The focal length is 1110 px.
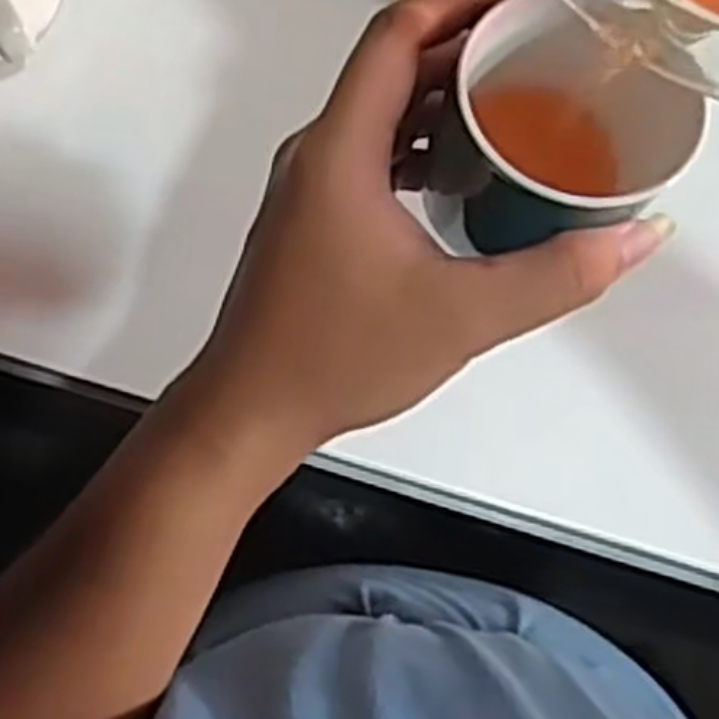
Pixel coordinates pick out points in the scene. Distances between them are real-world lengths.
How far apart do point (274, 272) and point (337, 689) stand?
0.411ft

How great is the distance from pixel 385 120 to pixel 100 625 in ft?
0.532

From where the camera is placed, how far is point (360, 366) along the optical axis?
1.008ft

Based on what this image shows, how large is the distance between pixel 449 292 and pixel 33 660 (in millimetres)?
156

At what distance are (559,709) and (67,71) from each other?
1.153 feet

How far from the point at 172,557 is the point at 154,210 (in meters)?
0.219

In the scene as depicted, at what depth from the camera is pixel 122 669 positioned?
32.6 cm

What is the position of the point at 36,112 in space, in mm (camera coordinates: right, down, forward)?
(-157, -119, 514)

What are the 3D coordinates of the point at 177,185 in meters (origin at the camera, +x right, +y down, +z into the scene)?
(-0.084, -0.080, 0.502)

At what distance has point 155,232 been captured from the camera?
1.636 feet

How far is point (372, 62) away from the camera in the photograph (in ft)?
0.983

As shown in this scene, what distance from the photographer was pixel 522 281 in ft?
0.994

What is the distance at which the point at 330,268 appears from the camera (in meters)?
0.302

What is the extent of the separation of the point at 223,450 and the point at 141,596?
4.9 centimetres

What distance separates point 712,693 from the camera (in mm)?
1378

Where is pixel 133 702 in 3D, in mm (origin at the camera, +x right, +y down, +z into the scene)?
(-67, 98, 335)

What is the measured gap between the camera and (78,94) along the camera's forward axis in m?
0.516

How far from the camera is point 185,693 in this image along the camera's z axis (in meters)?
0.350
